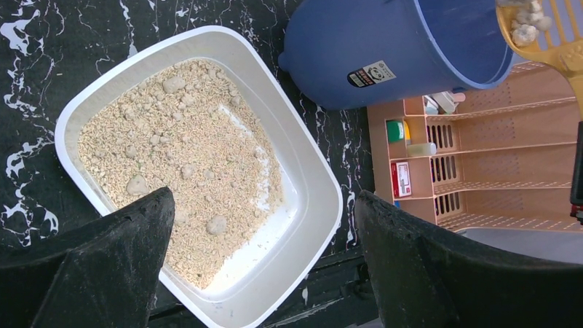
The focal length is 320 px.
Q1. teleop check: sideways distance from claw to the bucket @ x=393, y=39? In inches, please.
A1. 5.5 to the right

Q2. Is the yellow slotted plastic scoop @ x=562, y=55 to the gripper's left or to its right?
A2. right

Q3. How far to go forward till I'm level with the bucket @ x=393, y=39? In inches, please. Leave out the unit.
A3. 9.4

